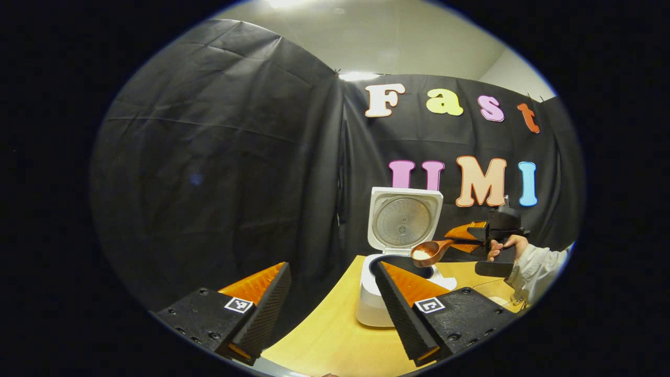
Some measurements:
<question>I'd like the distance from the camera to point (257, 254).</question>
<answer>roughly 56.8 cm</answer>
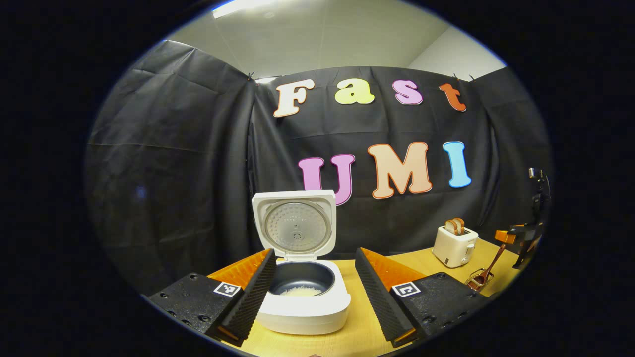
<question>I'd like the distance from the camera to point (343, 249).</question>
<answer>roughly 82.3 cm</answer>
